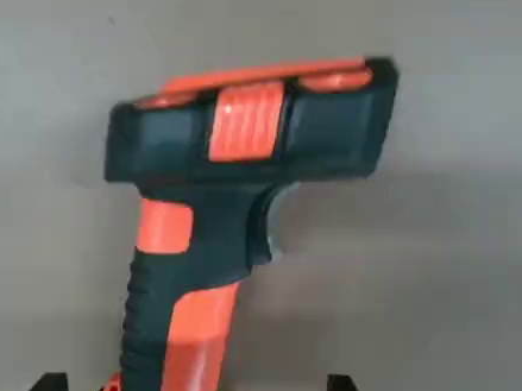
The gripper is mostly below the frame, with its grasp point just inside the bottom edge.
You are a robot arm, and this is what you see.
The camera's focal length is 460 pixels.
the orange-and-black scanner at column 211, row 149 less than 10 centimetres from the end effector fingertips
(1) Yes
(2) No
(1) Yes
